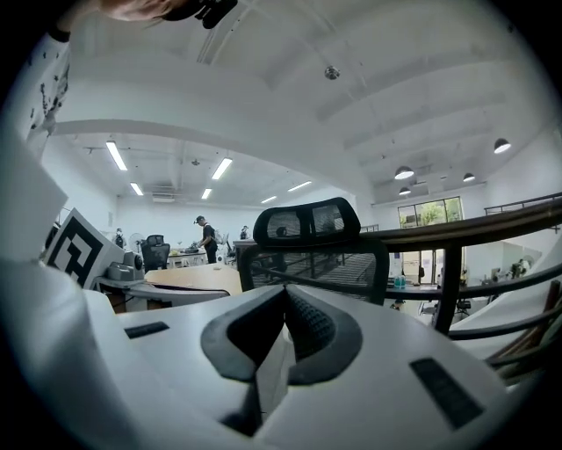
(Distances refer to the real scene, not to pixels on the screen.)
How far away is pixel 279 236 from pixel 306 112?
10.492ft

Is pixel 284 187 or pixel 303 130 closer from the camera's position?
pixel 303 130

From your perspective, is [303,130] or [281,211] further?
[303,130]

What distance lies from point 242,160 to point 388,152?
4.879 m

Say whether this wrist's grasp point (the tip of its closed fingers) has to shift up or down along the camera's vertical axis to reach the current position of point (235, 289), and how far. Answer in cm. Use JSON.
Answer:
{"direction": "down", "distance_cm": 35.9}

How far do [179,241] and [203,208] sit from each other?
68.68 inches

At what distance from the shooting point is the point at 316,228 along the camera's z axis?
0.458 meters

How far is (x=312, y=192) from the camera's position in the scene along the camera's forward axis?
18.167 ft

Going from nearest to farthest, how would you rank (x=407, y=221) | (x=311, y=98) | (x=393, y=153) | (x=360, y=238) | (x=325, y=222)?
(x=360, y=238) < (x=325, y=222) < (x=311, y=98) < (x=393, y=153) < (x=407, y=221)

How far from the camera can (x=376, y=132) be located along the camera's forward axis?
2838 mm

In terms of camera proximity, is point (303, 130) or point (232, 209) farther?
point (232, 209)

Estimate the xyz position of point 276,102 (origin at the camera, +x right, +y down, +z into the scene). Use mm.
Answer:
(-144, -2112, 1877)

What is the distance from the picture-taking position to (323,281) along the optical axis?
0.416 m

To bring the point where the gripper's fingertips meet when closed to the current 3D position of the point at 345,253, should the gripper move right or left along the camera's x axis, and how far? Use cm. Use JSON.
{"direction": "right", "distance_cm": 20.4}

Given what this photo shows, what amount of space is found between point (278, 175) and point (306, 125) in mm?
2925

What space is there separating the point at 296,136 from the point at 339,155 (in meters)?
1.779

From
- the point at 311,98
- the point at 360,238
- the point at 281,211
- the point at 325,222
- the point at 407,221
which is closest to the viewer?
the point at 360,238

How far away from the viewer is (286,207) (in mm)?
536

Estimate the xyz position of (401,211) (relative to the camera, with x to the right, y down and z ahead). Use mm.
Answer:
(5071, -454, 4630)

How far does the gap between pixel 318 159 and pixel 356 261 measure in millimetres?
2742

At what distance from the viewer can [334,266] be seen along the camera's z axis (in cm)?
40.9

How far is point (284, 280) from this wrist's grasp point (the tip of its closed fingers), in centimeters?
38.6

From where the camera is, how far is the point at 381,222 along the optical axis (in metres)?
5.084

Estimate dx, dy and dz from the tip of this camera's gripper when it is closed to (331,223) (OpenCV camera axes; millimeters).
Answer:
(165, -47, 324)

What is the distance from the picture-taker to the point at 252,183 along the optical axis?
18.333 feet

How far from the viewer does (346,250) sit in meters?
0.398

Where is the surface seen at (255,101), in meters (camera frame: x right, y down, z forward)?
(-0.437, -1.856, 1.609)
